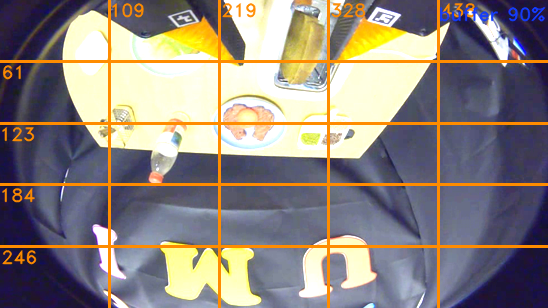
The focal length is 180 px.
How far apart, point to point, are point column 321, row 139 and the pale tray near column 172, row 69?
Somewhere around 48.2 centimetres.
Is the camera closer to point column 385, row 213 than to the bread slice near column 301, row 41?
No.
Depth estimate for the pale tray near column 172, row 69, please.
31.2 centimetres from the camera.
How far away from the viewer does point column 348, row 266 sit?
Roughly 51.9 centimetres from the viewpoint.
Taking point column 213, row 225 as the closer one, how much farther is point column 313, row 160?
Close to 18.8 centimetres.
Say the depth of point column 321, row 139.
The camera is 56.2 centimetres from point column 321, row 139.
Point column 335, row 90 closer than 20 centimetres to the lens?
No.
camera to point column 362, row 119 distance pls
Looks like 51.8 centimetres.
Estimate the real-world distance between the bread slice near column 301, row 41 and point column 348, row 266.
78.2 centimetres or so.
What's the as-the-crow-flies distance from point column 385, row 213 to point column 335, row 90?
Estimated: 68.2 centimetres.
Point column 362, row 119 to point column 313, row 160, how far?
Estimated: 33.8 centimetres.
